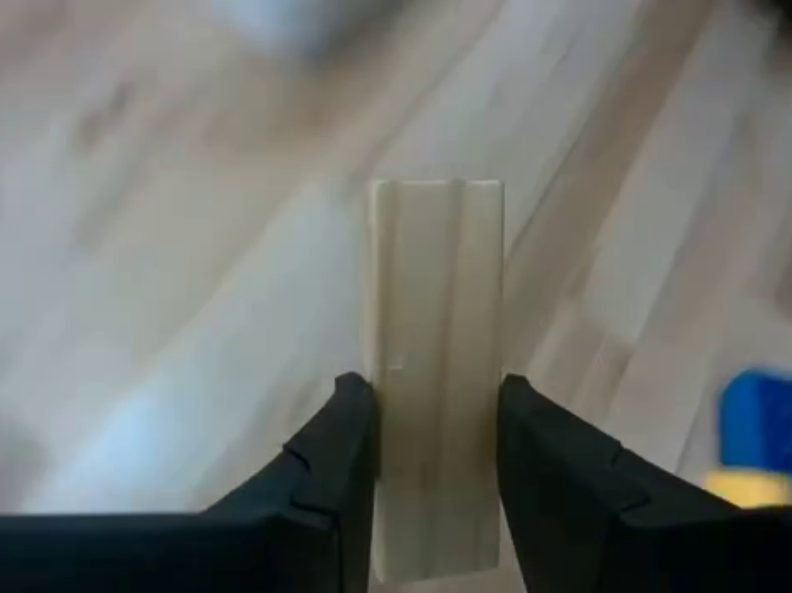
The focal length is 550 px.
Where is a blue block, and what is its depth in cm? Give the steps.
Pixel: (767, 442)
Endpoints: (767, 371), (767, 469)
Span in the image = 469 - 371 = 98 px
Actual span ≈ 4.6 cm
Depth = focal length × actual span / span in the image = 550 × 4.6 / 98 = 25.8 cm
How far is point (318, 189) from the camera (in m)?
0.25
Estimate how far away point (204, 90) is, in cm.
24.4
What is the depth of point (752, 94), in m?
0.35
